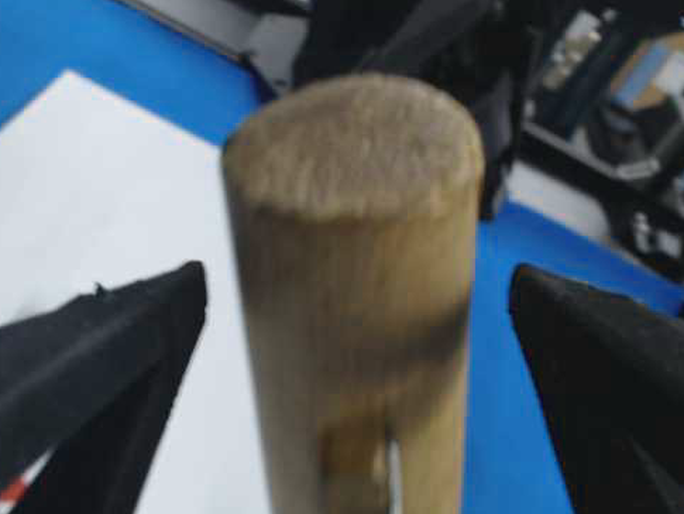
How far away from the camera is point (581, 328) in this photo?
0.125m

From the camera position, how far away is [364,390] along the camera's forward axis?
16.0 centimetres

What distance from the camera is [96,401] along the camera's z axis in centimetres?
11.7

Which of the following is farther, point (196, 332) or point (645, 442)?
point (196, 332)

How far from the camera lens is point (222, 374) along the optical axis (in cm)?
45.7

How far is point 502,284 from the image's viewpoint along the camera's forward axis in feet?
2.156

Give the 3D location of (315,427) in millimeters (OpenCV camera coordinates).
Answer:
(-5, 31, 166)

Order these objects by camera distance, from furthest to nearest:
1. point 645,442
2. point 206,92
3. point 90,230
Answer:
1. point 206,92
2. point 90,230
3. point 645,442

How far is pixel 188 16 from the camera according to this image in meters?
0.742

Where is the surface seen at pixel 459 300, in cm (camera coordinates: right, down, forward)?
(2.1, 0.8, 16.2)

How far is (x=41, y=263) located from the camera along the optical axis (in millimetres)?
457

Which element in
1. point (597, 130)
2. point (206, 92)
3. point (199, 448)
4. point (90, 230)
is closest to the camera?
point (199, 448)

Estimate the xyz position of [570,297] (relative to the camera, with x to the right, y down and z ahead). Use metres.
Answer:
(0.035, 0.006, 0.136)

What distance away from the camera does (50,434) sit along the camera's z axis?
10.3 centimetres

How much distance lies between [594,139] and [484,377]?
2.477m

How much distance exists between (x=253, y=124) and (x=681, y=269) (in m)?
0.733

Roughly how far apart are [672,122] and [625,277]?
2.198m

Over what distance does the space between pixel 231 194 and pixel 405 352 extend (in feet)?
0.134

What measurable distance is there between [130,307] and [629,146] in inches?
117.28

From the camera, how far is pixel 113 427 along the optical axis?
13.7 centimetres

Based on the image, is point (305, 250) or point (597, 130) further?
point (597, 130)

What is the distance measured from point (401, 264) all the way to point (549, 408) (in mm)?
33

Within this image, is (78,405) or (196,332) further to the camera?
(196,332)
